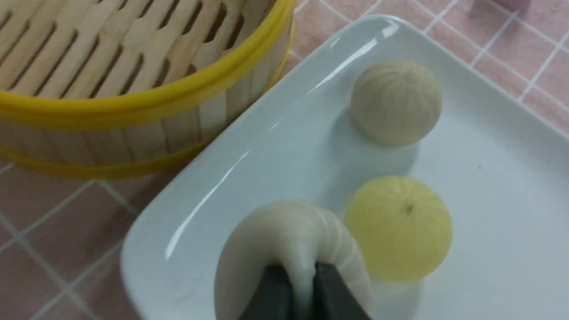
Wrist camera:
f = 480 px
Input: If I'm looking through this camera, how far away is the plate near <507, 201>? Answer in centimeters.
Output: Approx. 28.0 cm
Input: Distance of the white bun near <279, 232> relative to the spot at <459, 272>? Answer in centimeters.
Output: Approx. 17.5 cm
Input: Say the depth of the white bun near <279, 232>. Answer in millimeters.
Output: Approx. 113 mm
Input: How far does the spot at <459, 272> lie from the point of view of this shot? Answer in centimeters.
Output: Approx. 25.4 cm
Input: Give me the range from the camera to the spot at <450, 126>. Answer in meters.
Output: Approx. 0.300 m
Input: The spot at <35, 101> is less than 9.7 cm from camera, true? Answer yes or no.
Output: No
